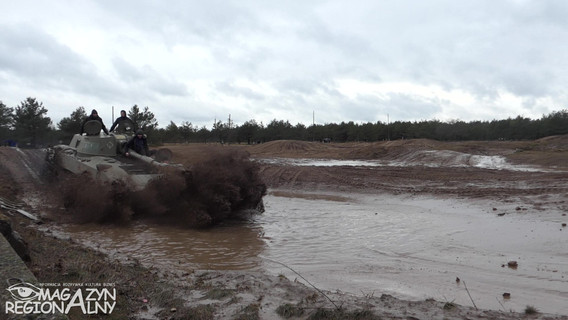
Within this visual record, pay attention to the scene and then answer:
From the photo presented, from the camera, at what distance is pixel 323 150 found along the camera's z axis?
3969cm

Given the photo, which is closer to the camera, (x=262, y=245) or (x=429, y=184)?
(x=262, y=245)

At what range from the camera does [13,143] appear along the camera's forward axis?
33.0 meters

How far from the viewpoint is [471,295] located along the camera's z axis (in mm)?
4969

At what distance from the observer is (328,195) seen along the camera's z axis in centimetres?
1545

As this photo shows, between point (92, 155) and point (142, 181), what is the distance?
10.7ft

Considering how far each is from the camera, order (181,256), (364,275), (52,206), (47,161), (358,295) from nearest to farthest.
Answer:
1. (358,295)
2. (364,275)
3. (181,256)
4. (52,206)
5. (47,161)

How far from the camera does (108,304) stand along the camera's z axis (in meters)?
4.05

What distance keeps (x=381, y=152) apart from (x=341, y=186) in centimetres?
1563

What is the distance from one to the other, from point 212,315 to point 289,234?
4.94m

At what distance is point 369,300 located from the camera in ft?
15.1

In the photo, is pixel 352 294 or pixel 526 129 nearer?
pixel 352 294

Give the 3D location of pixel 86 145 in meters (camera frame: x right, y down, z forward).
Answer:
(-6.00, -0.43, 12.65)

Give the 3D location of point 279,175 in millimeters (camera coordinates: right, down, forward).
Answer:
(-197, 722, 19656)

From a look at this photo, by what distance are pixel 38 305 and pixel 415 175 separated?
678 inches

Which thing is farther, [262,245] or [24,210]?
[24,210]

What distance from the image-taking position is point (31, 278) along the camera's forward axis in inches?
141

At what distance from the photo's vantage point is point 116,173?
10.6 metres

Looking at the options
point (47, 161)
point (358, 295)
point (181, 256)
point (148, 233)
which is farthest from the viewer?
point (47, 161)

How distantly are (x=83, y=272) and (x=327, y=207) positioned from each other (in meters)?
8.51

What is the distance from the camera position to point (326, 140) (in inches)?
2621

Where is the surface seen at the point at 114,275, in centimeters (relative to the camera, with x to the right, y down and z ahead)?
(-213, 144, 521)

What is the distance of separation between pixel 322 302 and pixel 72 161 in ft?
34.0
